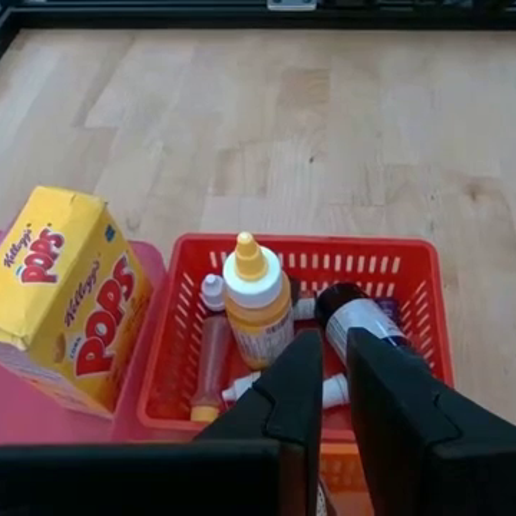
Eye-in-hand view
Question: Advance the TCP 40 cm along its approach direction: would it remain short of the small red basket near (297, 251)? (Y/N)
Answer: N

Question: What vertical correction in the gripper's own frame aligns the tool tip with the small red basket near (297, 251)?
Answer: down by 3.3 cm

